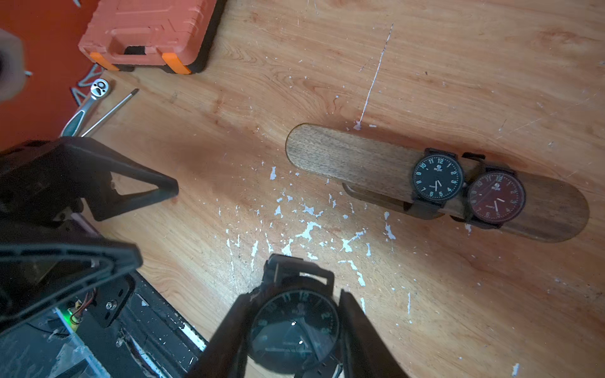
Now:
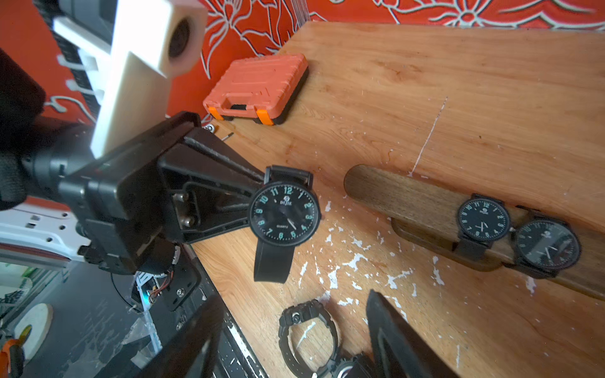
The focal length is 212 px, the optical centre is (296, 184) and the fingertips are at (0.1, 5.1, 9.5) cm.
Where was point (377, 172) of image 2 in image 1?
[324, 133]
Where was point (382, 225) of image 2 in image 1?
[333, 186]
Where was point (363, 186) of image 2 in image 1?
[309, 152]
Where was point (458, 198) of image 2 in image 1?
[412, 155]
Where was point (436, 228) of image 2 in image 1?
[389, 192]
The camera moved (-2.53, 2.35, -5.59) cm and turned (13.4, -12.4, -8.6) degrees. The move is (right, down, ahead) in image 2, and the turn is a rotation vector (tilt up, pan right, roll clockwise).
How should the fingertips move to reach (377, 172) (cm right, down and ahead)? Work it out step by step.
In image 1: (324, 133)
Lens distortion: small, but non-square pixels can throw off triangulation
Estimated depth ~ 27.4 cm
Right of the camera ~ 10.6 cm
Down from the camera ~ -1.4 cm
Offset = (right, down, depth) - fingertips = (10.6, -1.4, 27.4) - (0.1, 5.1, 9.5) = (10.5, -6.5, 17.9) cm
Would closing now pinch that exact spot? no
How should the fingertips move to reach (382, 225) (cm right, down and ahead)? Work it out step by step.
In image 1: (333, 186)
Lens distortion: small, but non-square pixels can throw off triangulation
Estimated depth ~ 32.6 cm
Right of the camera ~ 13.3 cm
Down from the camera ~ 5.8 cm
Offset = (right, down, depth) - fingertips = (13.3, 5.8, 32.6) - (0.1, 5.1, 9.5) = (13.2, 0.7, 23.1) cm
Would closing now pinch that exact spot? no
